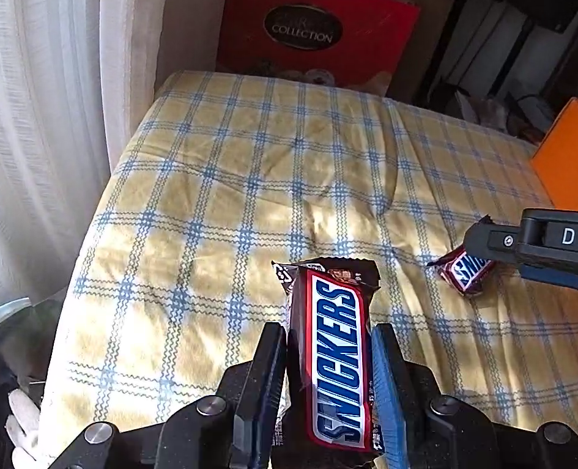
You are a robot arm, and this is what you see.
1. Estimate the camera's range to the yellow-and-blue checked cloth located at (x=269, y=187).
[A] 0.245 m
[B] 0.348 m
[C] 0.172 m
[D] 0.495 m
[A] 0.245 m
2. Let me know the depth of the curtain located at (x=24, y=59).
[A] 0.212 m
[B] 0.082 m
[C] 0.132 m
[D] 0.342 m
[A] 0.212 m
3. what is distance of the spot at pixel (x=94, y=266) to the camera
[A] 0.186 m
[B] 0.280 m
[A] 0.186 m
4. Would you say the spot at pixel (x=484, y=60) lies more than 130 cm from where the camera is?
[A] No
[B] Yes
[A] No
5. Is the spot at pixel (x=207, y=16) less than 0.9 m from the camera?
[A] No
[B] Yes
[B] Yes
